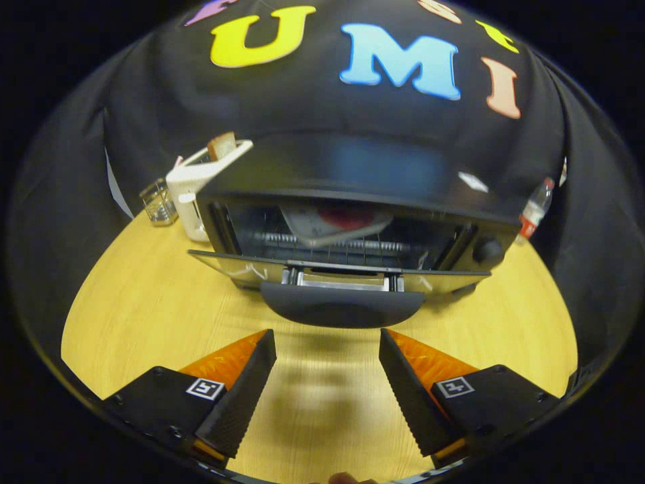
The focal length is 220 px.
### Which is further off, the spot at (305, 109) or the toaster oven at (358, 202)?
The spot at (305, 109).

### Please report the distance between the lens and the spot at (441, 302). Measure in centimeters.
28.1 cm.

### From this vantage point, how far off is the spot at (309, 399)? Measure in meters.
0.171 m.

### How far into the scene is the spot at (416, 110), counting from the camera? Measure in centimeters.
48.4 cm.

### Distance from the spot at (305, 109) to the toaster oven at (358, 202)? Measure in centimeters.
52.8 cm.

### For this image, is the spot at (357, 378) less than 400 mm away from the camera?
Yes.

